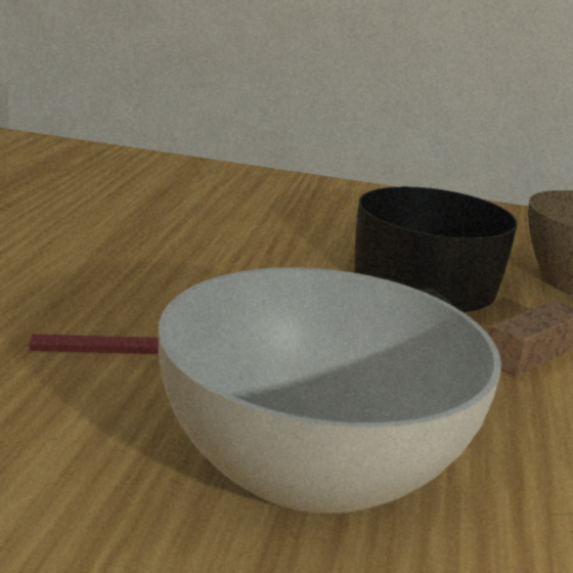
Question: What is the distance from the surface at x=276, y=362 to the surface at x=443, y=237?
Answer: 159 mm.

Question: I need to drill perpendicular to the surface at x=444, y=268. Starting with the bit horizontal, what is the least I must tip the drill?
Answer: 3 degrees.

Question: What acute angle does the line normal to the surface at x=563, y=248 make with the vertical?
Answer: 73 degrees.

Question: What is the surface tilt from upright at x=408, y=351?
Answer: 24 degrees.

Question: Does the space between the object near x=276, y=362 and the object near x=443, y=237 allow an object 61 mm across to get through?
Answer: Yes.

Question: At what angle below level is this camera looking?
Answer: 23 degrees.

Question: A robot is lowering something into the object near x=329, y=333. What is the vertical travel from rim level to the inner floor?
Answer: 60 mm.

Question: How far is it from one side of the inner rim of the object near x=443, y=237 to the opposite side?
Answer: 100 mm.

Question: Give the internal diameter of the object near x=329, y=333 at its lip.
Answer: 129 mm.

